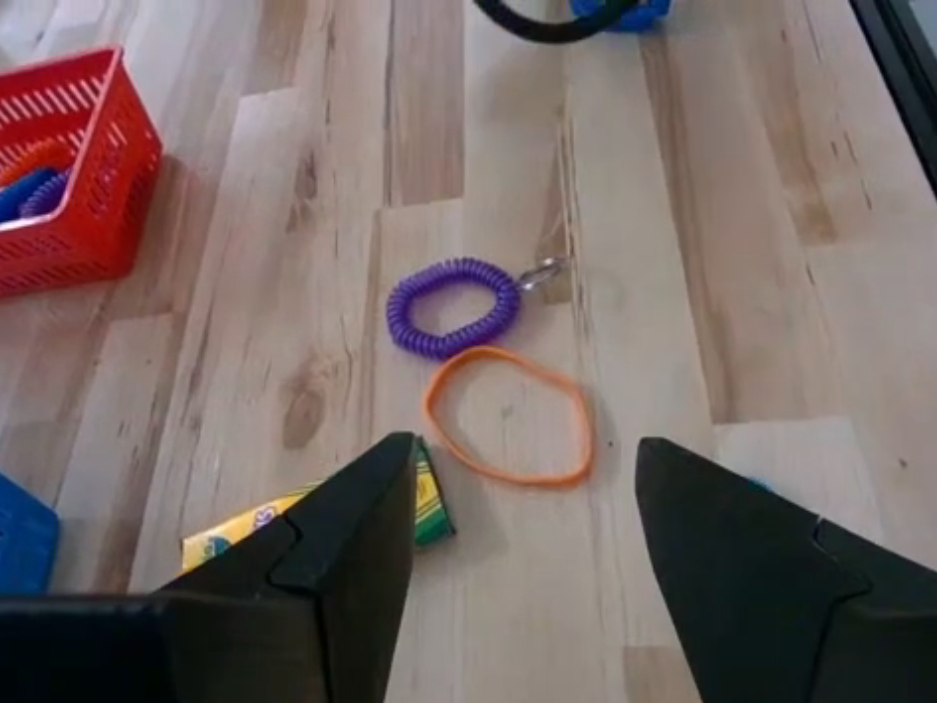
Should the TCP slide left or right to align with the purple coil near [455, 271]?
left
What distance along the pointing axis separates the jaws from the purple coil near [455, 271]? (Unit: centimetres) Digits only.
17.2
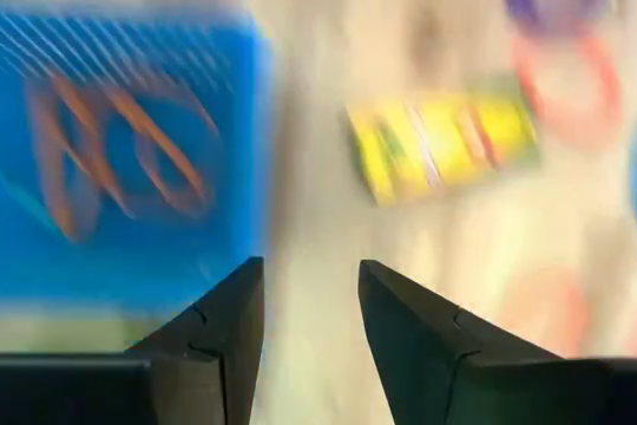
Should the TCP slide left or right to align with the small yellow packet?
right
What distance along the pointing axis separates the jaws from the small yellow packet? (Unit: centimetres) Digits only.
10.5
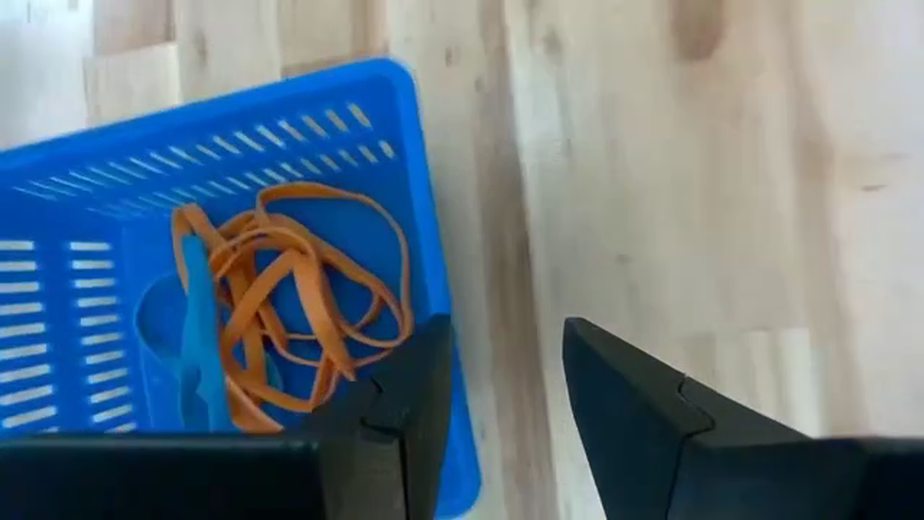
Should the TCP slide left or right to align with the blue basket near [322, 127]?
left
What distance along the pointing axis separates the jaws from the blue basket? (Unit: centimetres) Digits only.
4.5
